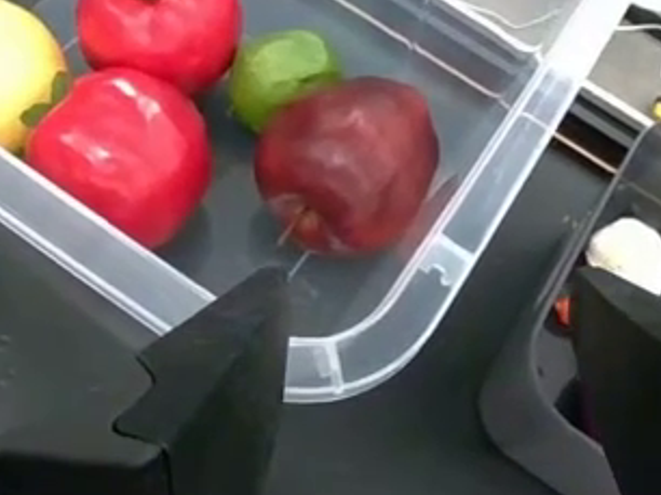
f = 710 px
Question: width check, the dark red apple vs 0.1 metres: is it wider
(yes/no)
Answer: no

